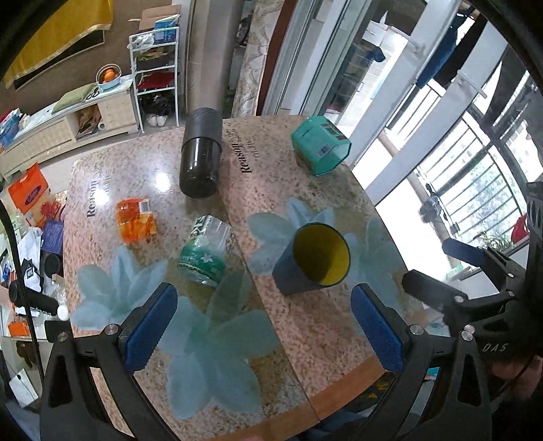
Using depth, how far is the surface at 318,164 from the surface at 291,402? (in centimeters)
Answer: 42.6
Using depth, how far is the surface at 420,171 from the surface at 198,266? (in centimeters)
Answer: 255.3
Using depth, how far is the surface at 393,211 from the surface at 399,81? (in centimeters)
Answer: 140.9
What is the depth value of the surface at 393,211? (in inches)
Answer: 65.6
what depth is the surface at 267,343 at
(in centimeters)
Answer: 27.0
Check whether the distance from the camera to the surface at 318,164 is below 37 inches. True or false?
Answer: true
